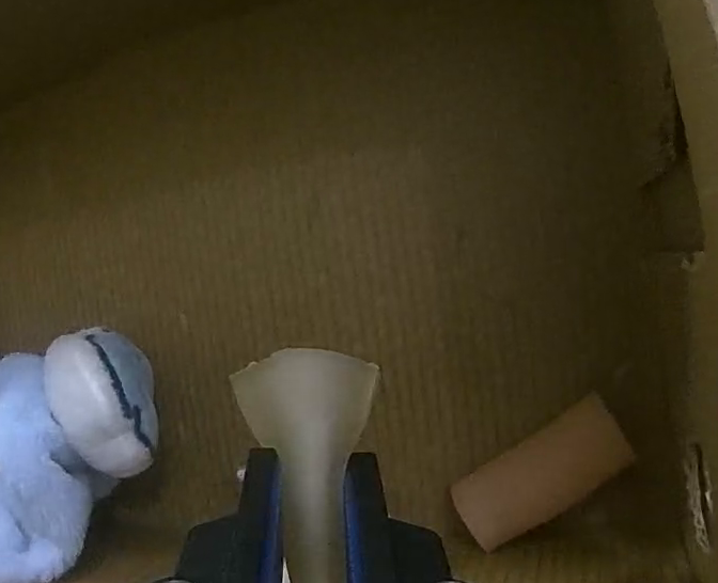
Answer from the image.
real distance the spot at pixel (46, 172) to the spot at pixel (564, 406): 208 millimeters
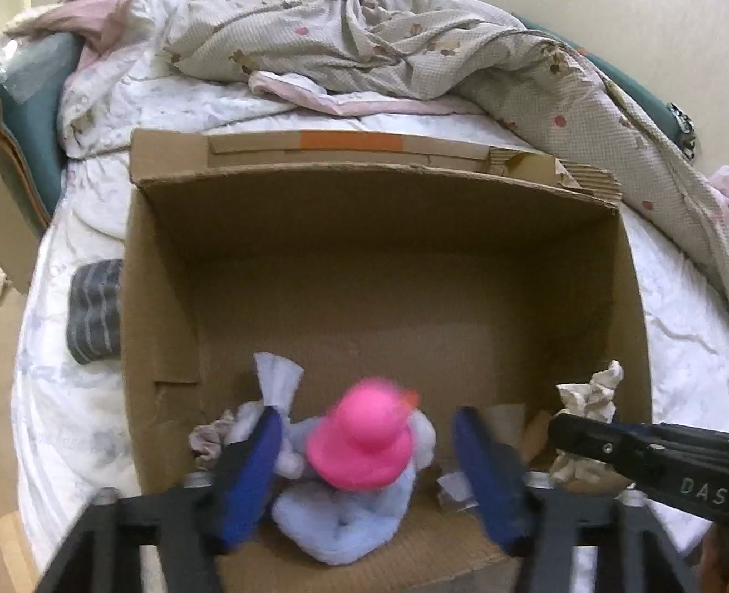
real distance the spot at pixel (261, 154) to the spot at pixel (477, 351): 252 millimeters
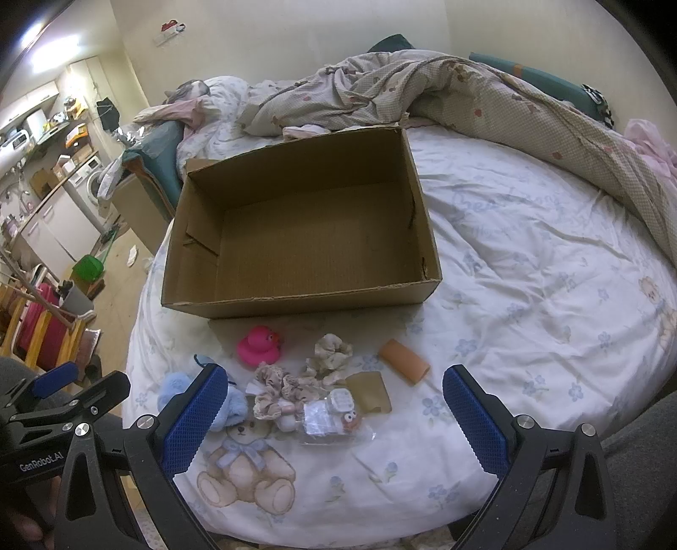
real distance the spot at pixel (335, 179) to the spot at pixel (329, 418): 294 millimeters
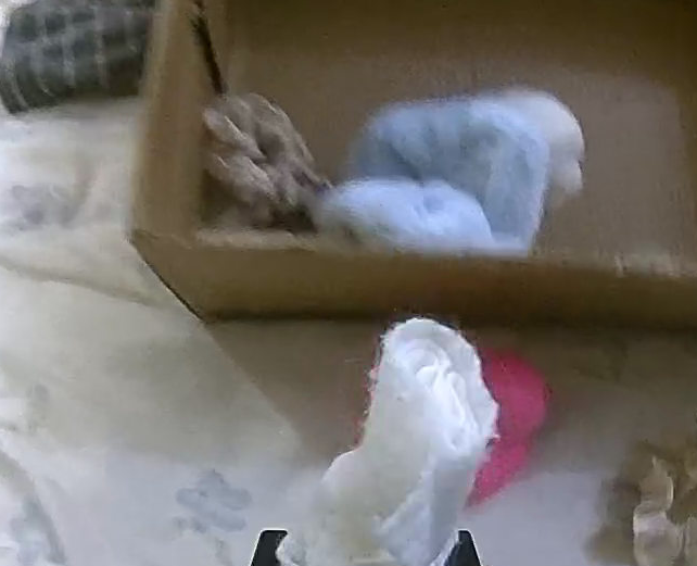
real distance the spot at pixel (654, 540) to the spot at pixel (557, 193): 122 millimeters
